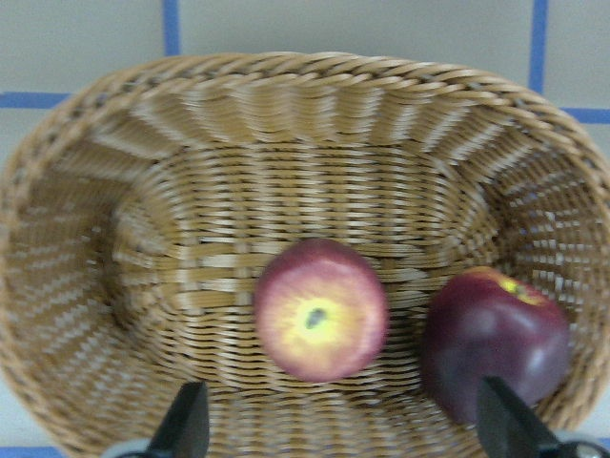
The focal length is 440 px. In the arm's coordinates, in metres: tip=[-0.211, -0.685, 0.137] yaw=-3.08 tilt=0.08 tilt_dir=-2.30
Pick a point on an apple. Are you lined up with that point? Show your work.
Apple: pixel (320, 304)
Going straight down, the gripper lands at: (323, 335)
Error right in the image ≈ -0.001 m
Error up in the image ≈ 0.015 m
Image right, in the arm's axes = (cos(yaw), sin(yaw)) = (cos(-3.08), sin(-3.08)) = (-0.998, -0.062)
Image up, in the arm's axes = (-sin(yaw), cos(yaw)) = (0.062, -0.998)
Move = error right · image right + error up · image up = -0.001 · (-0.998, -0.062) + 0.015 · (0.062, -0.998) = (0.002, -0.015) m
Goal = tip + move = (-0.211, -0.685) + (0.002, -0.015) = (-0.209, -0.700) m
Distance to move = √(0.002² + (-0.015)²) = 0.015 m
Lined up (within 0.02 m)? 0.015 < 0.02, so yes
